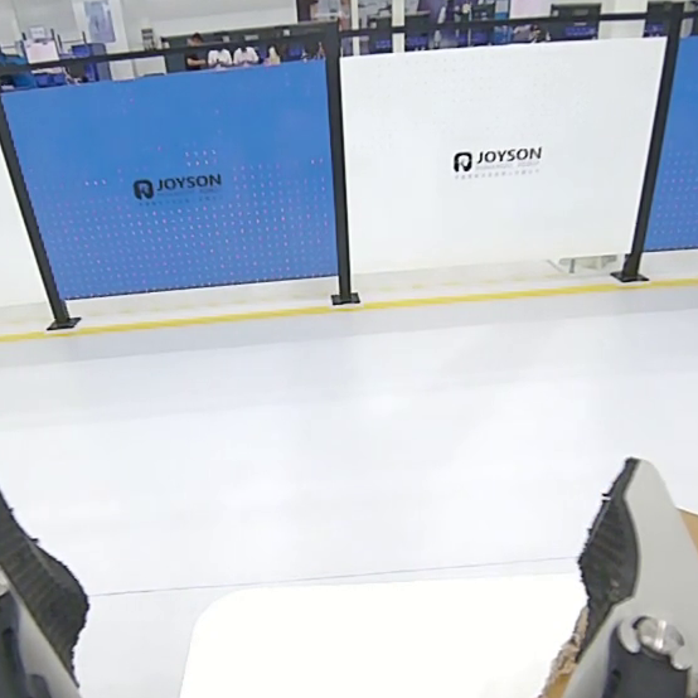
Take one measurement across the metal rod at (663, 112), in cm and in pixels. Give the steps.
Physical size: about 118.1 cm
Edges: (628, 283), (685, 8)
Apparent size = sqrt((685 - 628)^2 + (283 - 8)^2) = 281 px
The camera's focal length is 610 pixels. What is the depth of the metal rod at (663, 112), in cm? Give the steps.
Distance from the camera = focal length * physical size / apparent size = 610 * 118.1 / 281 = 256.4 cm
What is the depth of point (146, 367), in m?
2.478
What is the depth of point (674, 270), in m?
3.108
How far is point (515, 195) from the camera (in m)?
2.776
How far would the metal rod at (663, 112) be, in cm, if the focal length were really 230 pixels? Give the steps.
Distance from the camera = focal length * physical size / apparent size = 230 * 118.1 / 281 = 96.7 cm
